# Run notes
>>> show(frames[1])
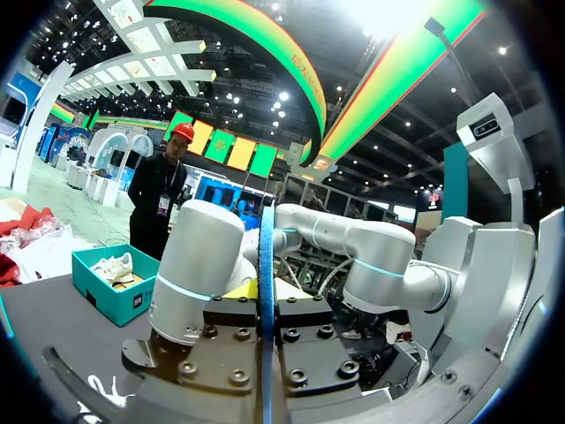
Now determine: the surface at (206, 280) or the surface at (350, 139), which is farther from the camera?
surface at (350, 139)

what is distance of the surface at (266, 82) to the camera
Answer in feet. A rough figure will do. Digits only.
16

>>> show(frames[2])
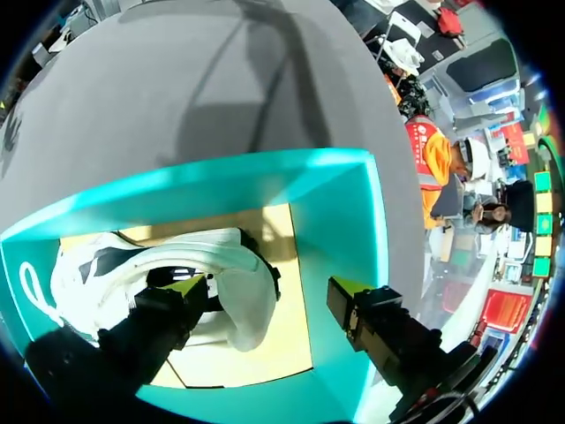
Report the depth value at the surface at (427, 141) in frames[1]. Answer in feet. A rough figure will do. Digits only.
14

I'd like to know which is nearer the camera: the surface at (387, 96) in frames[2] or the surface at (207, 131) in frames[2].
surface at (207, 131) in frames[2]

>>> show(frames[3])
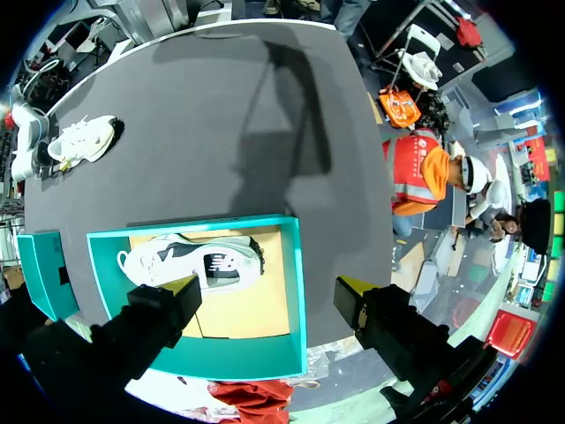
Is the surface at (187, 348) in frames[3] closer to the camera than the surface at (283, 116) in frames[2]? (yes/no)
No.

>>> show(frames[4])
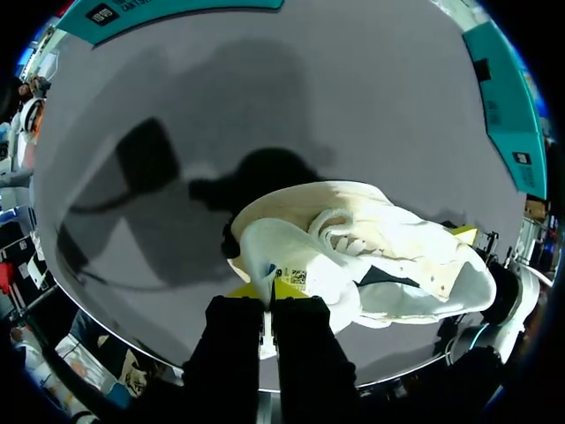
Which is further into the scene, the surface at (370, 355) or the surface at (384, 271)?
surface at (370, 355)

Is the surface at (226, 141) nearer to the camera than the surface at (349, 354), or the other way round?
surface at (226, 141)

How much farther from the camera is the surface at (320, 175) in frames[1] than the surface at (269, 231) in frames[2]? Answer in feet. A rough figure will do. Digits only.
23

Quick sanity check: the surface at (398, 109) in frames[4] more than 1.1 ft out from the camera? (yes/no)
No.

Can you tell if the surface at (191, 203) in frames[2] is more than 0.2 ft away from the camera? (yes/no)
Yes.

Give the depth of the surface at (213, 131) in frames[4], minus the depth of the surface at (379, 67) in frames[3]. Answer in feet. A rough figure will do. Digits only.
-4

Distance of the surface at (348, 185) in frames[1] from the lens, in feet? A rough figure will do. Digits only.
25

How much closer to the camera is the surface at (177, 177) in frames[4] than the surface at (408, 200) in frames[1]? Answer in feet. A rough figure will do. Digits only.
21

